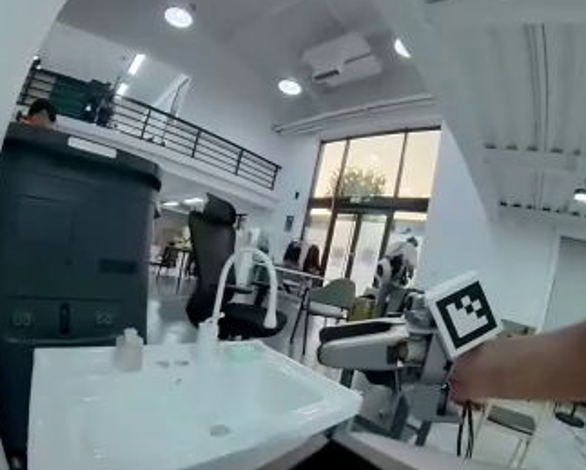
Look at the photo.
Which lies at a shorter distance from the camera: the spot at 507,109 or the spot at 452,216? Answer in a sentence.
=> Looking at the spot at 507,109 and the spot at 452,216, the camera sits closer to the spot at 507,109.
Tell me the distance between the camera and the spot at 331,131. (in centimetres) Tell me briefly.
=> The depth of the spot at 331,131 is 670 cm.
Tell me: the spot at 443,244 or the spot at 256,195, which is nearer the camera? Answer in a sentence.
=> Depth-wise, of the spot at 443,244 and the spot at 256,195, the nearer is the spot at 443,244.
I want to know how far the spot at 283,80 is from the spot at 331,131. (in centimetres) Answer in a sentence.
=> The Euclidean distance from the spot at 283,80 to the spot at 331,131 measures 160 cm.
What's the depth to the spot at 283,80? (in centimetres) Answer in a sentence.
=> The distance between the lens and the spot at 283,80 is 594 cm.
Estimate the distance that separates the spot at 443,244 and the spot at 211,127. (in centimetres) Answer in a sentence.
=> The Euclidean distance from the spot at 443,244 to the spot at 211,127 measures 519 cm.
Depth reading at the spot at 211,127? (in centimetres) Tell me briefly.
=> The depth of the spot at 211,127 is 591 cm.
